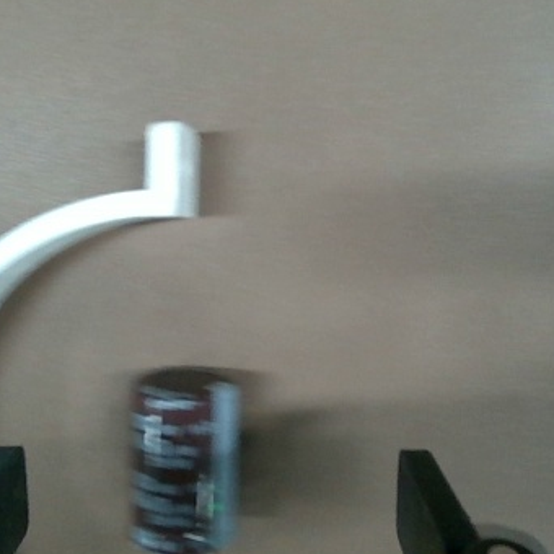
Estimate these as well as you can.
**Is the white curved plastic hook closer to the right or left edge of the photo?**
left

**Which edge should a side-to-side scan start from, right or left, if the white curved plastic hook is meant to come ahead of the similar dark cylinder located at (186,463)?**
left

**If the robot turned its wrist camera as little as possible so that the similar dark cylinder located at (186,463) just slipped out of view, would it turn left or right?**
right

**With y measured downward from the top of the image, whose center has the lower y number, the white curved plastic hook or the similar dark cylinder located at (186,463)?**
the white curved plastic hook

